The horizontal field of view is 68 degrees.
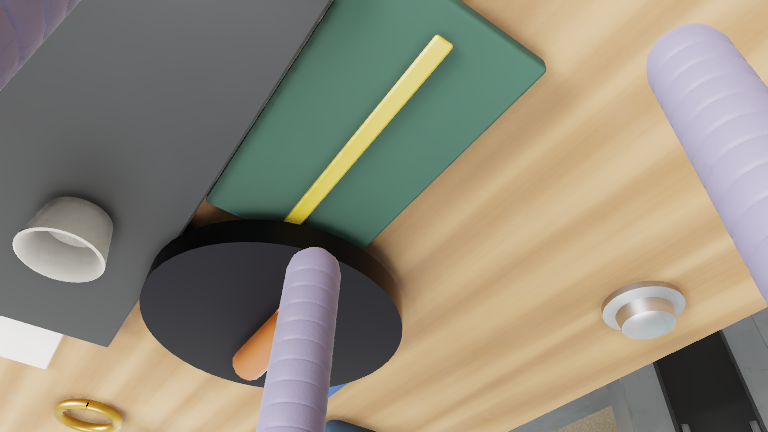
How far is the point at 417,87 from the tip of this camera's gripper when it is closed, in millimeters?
138

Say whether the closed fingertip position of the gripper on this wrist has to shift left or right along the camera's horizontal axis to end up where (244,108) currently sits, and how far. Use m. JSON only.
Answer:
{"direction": "left", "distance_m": 0.069}

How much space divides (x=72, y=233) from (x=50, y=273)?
0.045 meters

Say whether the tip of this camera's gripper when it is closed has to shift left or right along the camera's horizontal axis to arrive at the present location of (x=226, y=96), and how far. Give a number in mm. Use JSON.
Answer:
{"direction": "left", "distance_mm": 77}

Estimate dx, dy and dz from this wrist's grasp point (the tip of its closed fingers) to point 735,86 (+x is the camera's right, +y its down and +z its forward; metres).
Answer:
(0.062, 0.008, -0.036)

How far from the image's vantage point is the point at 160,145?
0.298 m

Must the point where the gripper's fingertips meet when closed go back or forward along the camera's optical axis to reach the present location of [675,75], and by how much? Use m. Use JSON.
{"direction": "back", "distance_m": 0.025}

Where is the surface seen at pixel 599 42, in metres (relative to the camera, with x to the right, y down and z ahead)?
(0.101, -0.081, 0.266)

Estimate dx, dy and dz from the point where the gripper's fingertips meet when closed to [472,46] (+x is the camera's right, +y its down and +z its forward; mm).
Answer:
(40, -46, 121)

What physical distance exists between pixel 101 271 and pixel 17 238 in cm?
4.5

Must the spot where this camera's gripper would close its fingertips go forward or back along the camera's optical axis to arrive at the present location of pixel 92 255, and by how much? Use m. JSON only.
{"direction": "forward", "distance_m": 0.203}

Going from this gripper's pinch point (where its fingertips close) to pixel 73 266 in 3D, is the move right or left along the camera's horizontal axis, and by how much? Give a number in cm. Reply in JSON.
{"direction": "left", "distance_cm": 18.5}

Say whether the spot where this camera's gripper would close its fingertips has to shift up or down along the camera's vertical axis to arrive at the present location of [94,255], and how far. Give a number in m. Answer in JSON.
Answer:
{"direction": "down", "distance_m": 0.055}

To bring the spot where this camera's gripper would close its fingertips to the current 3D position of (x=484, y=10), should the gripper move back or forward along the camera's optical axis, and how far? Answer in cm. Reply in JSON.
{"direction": "forward", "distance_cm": 11.9}

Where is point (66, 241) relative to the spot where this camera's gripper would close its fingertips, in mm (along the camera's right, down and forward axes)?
(-191, 47, 203)

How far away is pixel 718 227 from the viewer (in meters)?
0.352

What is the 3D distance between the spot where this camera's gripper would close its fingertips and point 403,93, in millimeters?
140

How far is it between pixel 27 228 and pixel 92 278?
4.6 centimetres

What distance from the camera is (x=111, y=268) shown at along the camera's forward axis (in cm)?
37.4

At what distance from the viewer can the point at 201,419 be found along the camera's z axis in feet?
1.878
